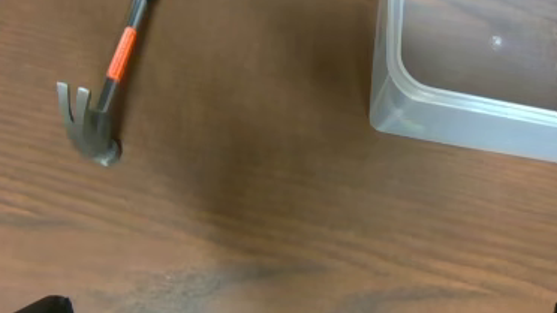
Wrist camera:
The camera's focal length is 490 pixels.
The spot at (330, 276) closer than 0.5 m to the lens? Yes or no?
Yes.

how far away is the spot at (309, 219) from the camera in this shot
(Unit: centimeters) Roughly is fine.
Looks like 30 cm.

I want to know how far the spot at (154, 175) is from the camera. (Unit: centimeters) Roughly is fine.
About 30 cm from the camera.

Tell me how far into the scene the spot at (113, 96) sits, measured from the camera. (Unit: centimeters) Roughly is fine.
The depth is 29 cm.

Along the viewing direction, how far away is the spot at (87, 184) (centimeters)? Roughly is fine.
About 30 cm from the camera.

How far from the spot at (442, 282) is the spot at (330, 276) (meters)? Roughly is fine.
I'd say 0.07 m.

